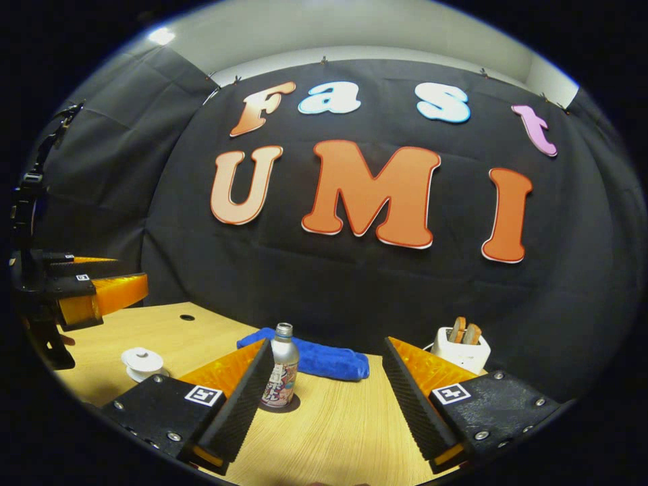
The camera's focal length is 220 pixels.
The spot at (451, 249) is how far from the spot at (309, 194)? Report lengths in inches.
5.1
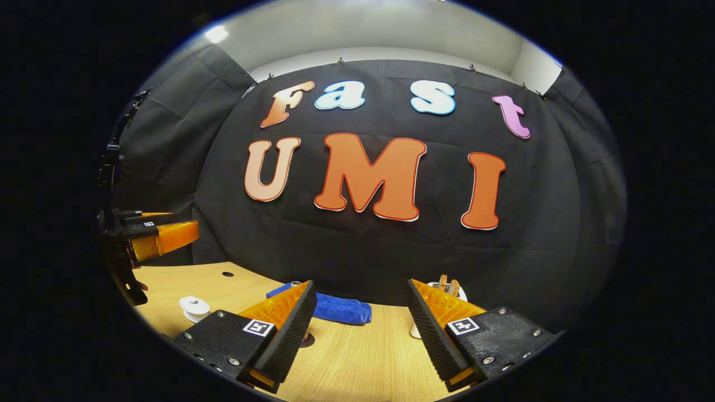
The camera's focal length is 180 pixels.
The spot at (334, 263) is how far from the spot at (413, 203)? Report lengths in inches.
4.3
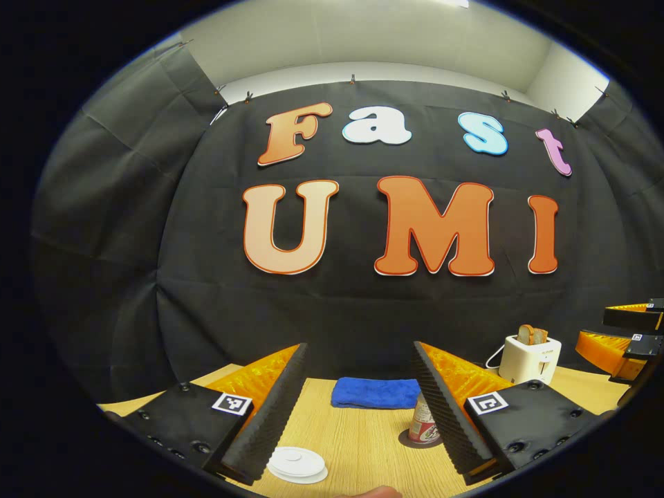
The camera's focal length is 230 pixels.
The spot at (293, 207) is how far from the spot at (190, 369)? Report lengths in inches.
30.9
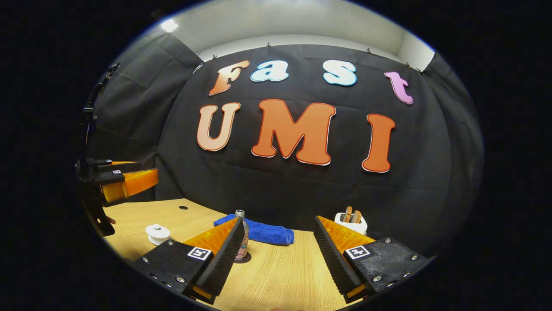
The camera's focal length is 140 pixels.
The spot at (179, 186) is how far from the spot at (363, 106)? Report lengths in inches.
14.5
